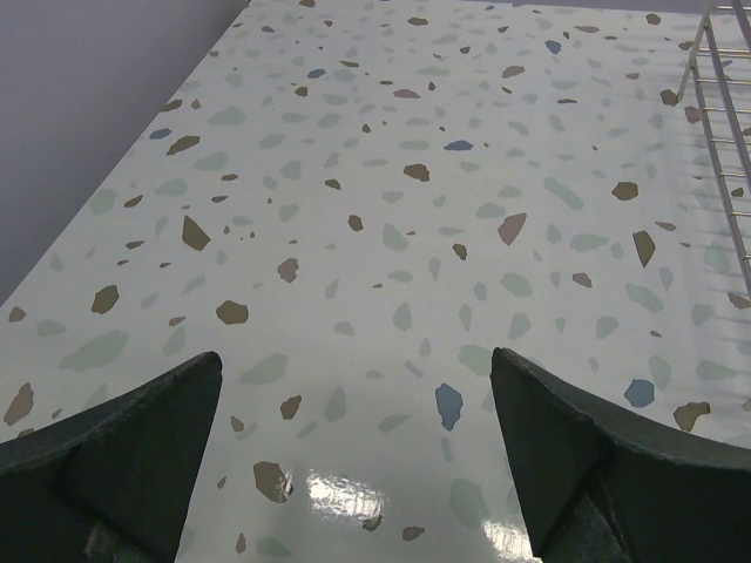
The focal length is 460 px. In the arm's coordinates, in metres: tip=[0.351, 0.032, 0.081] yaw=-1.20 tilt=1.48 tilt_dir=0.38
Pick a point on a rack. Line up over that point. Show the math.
Rack: at (716, 58)
Where the gripper would land: (374, 434)
Error right in the image ≈ 0.207 m
Error up in the image ≈ 0.199 m
Image right, in the arm's axes = (cos(yaw), sin(yaw)) = (cos(-1.20), sin(-1.20)) = (0.362, -0.932)
Image up, in the arm's axes = (-sin(yaw), cos(yaw)) = (0.932, 0.362)
Move = error right × image right + error up × image up = 0.207 × (0.362, -0.932) + 0.199 × (0.932, 0.362) = (0.260, -0.121) m
Goal = tip + move = (0.351, 0.032) + (0.260, -0.121) = (0.611, -0.089) m
Length of the move = √(0.260² + (-0.121)²) = 0.287 m
Lined up to begin with (within 0.02 m)? 0.287 ≥ 0.02, so no
